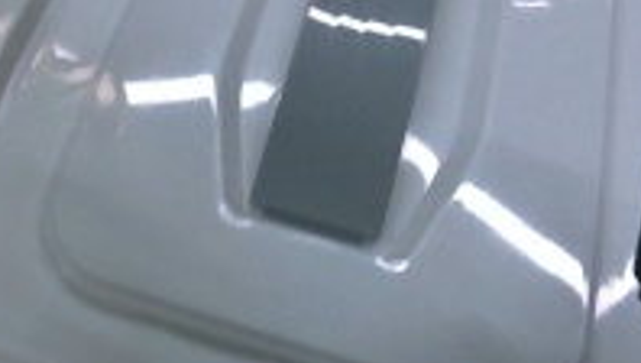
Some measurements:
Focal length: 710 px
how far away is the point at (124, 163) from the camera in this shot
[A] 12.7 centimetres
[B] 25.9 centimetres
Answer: [A] 12.7 centimetres
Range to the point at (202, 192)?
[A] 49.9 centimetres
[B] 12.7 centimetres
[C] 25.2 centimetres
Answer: [B] 12.7 centimetres
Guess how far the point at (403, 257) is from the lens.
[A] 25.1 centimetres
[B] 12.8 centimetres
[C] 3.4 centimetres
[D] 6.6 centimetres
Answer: [B] 12.8 centimetres
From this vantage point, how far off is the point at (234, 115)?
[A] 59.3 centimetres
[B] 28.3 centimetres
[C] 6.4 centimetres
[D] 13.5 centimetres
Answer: [D] 13.5 centimetres
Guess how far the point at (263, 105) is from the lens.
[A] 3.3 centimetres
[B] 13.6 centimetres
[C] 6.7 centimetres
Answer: [B] 13.6 centimetres
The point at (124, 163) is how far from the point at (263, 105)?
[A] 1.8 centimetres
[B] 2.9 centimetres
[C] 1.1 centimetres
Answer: [B] 2.9 centimetres
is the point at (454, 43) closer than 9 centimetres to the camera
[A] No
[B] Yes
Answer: [A] No
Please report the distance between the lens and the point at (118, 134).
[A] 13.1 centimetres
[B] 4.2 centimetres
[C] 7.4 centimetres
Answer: [A] 13.1 centimetres
